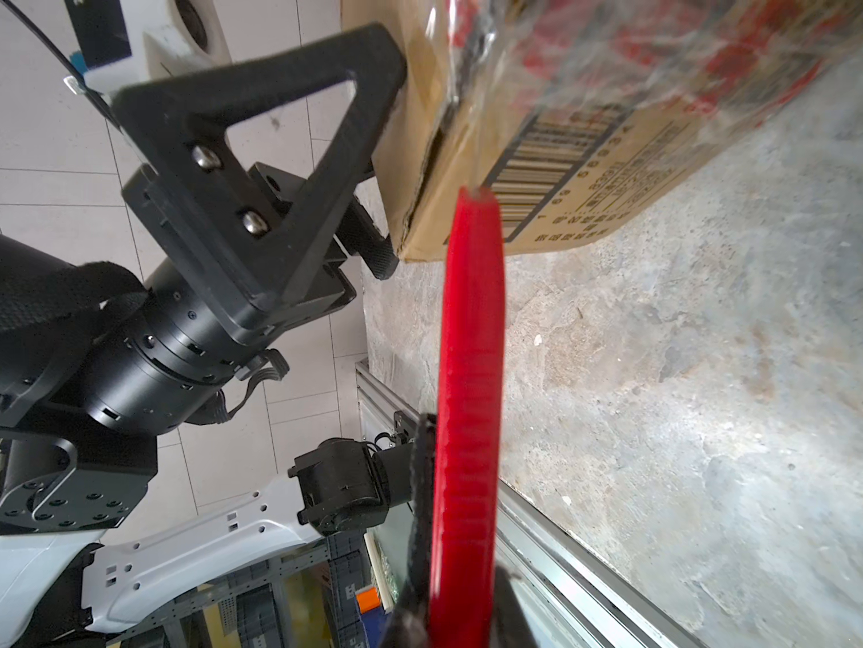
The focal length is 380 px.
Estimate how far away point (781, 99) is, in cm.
13.7
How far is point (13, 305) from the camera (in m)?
0.13
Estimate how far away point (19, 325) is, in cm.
13.4
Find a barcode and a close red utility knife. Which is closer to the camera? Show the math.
Barcode: at (557, 139), depth ≈ 11.1 cm
Close red utility knife: at (474, 306), depth ≈ 6.9 cm
Compare the depths: 6.9 < 11.1
Closer to the camera: close red utility knife
